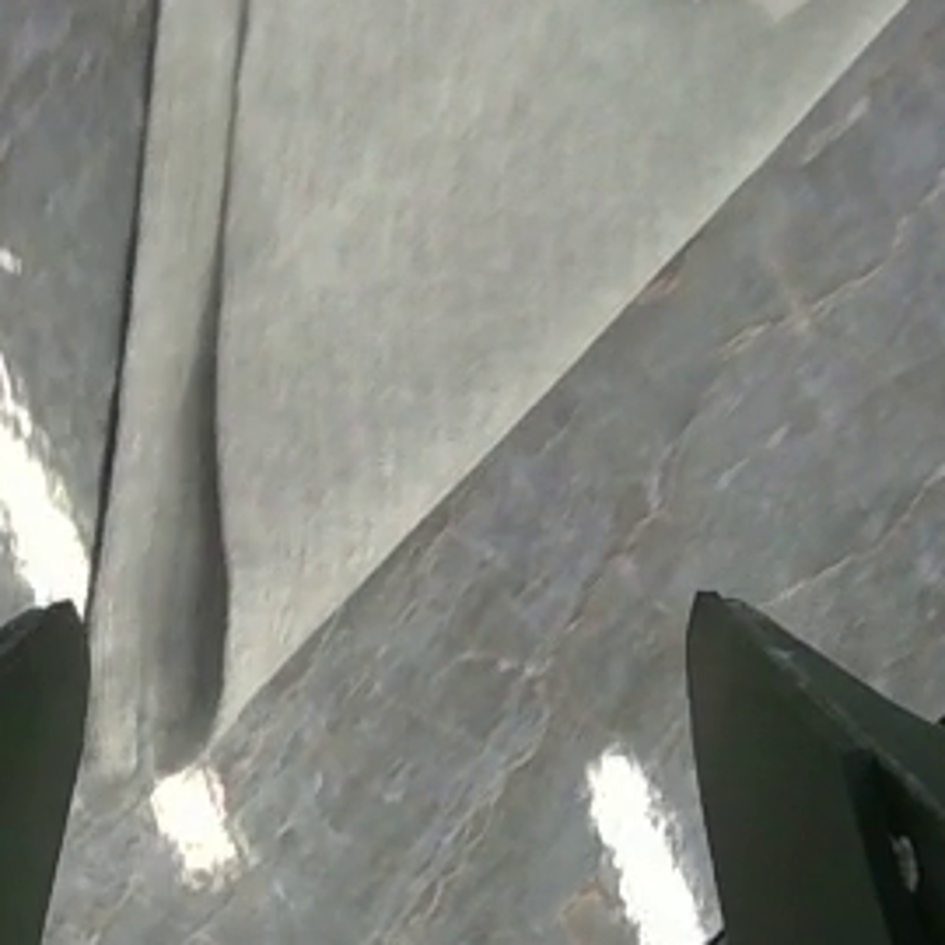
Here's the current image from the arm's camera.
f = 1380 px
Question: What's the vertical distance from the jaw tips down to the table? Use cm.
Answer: 12.0 centimetres

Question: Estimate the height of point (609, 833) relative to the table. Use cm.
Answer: 0.0 centimetres

